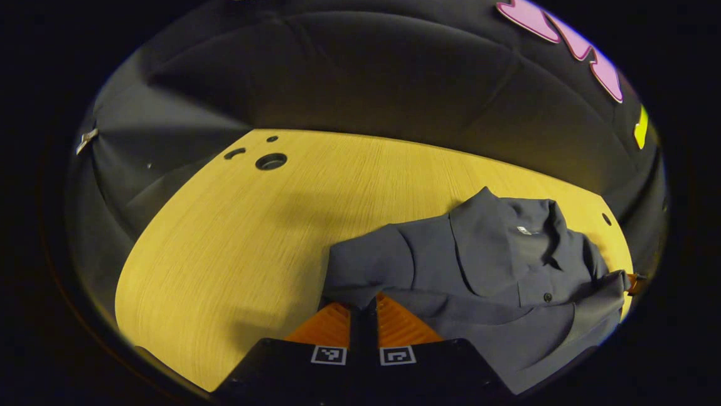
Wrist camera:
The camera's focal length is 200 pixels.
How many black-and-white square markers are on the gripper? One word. Two
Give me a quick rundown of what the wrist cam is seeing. A dark grey collared garment is lying on a light wood-grain tabletop, with a gripper with orange fingers at the bottom of the view. Black fabric hangs behind the table, with some pink shapes and a yellow piece at the upper right.
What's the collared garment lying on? the wood-grain tabletop
please estimate depth for the spot at pixel (474, 294)
Answer in mm. Number only. 145
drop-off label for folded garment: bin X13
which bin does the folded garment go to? bin X13
Estimate depth: the wooden table @ (246, 237). Answer in mm. Number only. 187
What's the depth of the grey collared shirt @ (466, 270) in this frame? Answer in mm. Number only. 163
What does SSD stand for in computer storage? solid-state drive
What's the distance from my viewpoint to the spot at pixel (451, 220)? Answer in mm. Number only. 208
